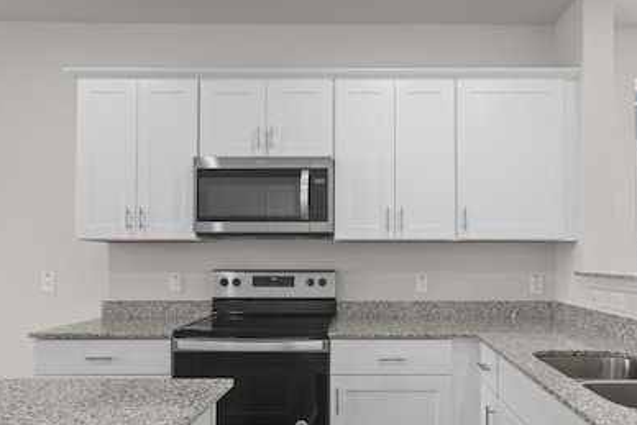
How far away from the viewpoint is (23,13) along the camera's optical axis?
10.8ft

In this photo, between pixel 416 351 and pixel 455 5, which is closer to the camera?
pixel 416 351

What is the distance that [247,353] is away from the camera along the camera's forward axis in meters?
2.48

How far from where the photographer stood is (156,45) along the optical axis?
11.0 ft

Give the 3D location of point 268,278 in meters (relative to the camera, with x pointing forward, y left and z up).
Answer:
(3.07, 0.28, -0.38)

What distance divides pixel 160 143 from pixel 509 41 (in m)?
2.07

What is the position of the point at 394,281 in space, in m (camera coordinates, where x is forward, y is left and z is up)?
(3.08, -0.45, -0.41)

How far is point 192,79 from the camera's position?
295cm

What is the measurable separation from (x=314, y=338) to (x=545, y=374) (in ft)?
3.93

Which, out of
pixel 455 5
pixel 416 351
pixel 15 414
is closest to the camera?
pixel 15 414

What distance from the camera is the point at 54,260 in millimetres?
3276

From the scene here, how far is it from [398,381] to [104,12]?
102 inches

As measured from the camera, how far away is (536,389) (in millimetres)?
1565

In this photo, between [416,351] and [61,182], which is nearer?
[416,351]

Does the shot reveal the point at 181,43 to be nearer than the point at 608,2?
No

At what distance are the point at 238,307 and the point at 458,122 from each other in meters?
1.58

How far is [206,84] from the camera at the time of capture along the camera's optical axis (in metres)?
2.94

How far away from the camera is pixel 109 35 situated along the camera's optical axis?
11.1 ft

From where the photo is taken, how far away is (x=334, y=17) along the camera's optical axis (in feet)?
10.4

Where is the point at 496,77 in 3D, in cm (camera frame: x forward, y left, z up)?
(281, -95, 71)

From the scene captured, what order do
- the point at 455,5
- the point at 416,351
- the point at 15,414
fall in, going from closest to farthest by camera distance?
the point at 15,414, the point at 416,351, the point at 455,5

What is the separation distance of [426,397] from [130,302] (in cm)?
180

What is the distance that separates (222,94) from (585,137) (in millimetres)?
1907
